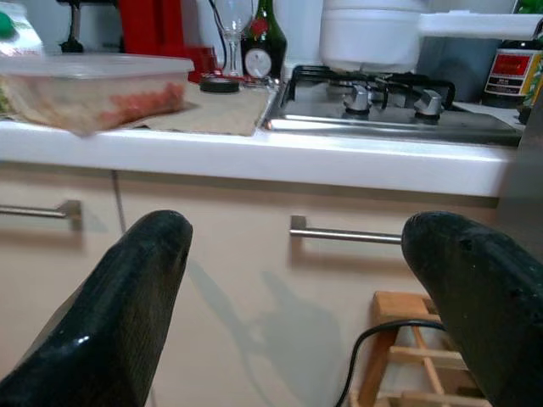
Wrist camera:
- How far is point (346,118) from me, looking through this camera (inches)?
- 14.6 inches.
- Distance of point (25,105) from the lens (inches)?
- 13.7 inches.
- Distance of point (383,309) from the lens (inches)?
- 14.6 inches.
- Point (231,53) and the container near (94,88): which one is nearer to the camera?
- The container near (94,88).
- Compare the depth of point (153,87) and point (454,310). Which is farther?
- Point (153,87).
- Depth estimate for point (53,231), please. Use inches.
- 15.9 inches.
